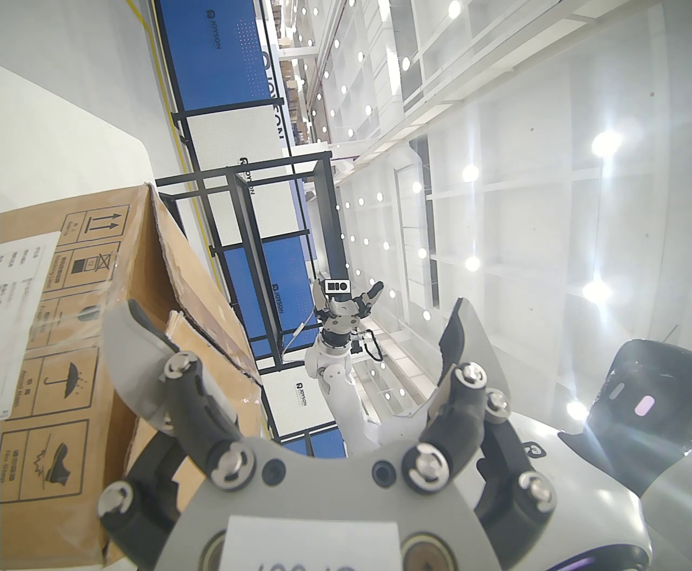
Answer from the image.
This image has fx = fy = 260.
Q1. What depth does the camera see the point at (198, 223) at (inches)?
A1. 109.5 in

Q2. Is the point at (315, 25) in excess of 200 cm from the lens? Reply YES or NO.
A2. YES

